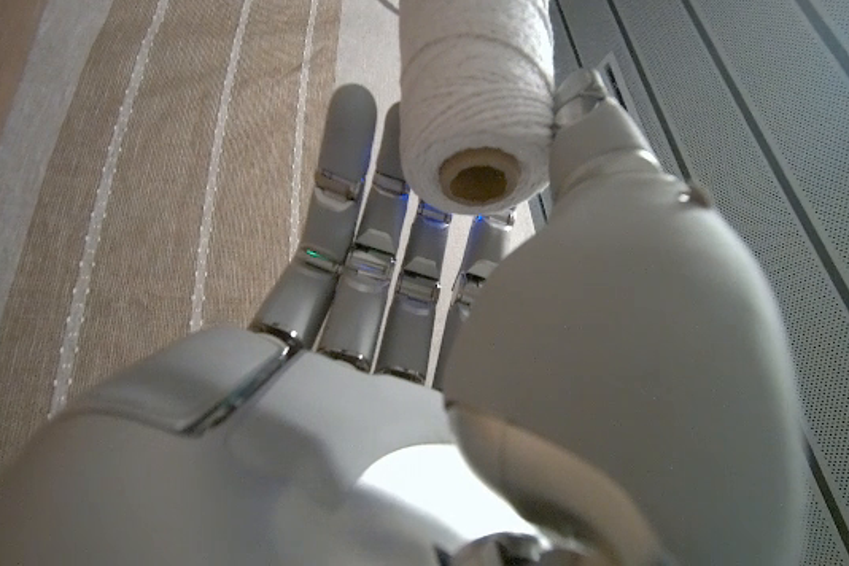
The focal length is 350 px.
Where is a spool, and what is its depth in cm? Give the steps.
Pixel: (477, 88)
Edges: (399, 104), (554, 104)
Size in the image = 554 - 399 = 155 px
Real size: about 4.2 cm
Depth = focal length * real size / size in the image = 350 * 4.2 / 155 = 9.5 cm
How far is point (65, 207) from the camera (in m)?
0.398
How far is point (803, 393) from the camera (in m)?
0.810
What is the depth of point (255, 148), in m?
0.530
